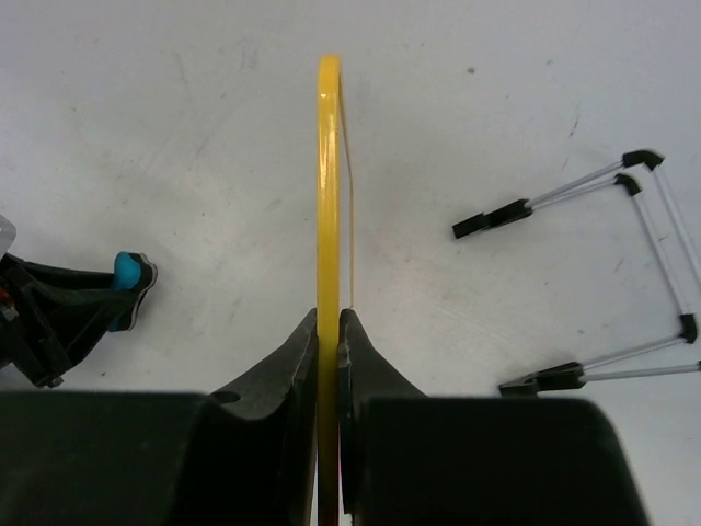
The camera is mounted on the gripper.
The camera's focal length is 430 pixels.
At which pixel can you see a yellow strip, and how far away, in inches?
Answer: (326,187), 4.4 in
